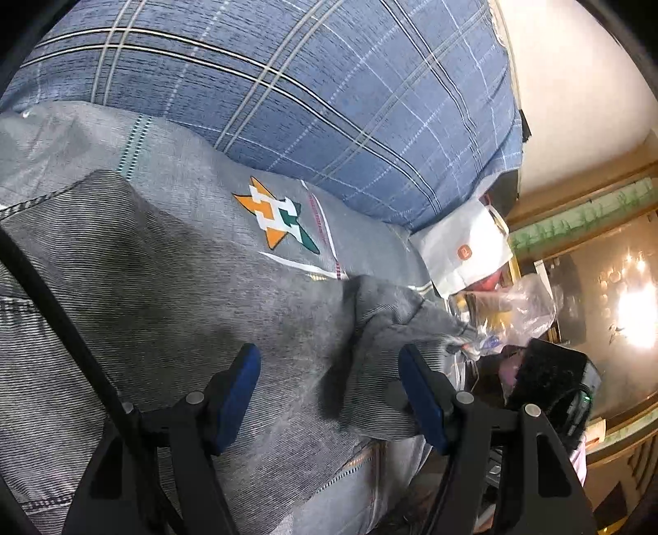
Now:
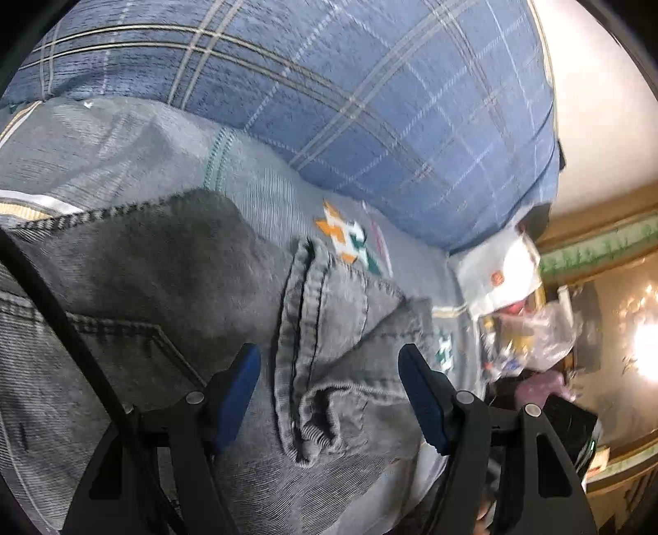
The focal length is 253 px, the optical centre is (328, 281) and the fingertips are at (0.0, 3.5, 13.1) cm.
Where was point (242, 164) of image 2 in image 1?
[157, 147]
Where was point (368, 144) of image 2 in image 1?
[294, 113]
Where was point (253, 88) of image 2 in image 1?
[165, 73]
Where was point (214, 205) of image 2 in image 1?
[110, 184]
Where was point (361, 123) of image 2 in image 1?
[281, 91]
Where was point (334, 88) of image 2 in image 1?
[247, 59]
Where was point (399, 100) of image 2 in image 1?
[321, 63]
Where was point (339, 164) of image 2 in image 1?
[266, 139]
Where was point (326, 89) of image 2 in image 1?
[237, 61]
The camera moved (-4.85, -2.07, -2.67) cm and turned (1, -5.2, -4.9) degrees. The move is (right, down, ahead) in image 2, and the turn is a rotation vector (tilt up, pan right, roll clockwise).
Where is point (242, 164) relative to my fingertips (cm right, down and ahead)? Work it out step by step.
Match in image 1: (157, 147)
Lens distortion: too large to triangulate
Depth by eye ≈ 21.3 cm
Right of the camera ≈ -8.2 cm
Down from the camera ≈ -11.2 cm
From the fingertips = (right, down, depth) - fingertips = (-8.2, -11.2, 21.3) - (0.0, 3.5, 13.1) = (-8.2, -14.7, 8.2) cm
Would closing now pinch that exact spot? no
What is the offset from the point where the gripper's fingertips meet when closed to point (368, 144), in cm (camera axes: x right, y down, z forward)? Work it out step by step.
Match in image 1: (294, 113)
Lens distortion: too large to triangulate
Depth by eye ≈ 26.3 cm
Right of the camera ≈ 4.8 cm
Down from the camera ≈ -16.2 cm
From the fingertips = (right, down, depth) - fingertips = (4.8, -16.2, 26.3) - (0.0, 3.5, 13.1) = (4.8, -19.7, 13.2) cm
Would closing now pinch that exact spot? no
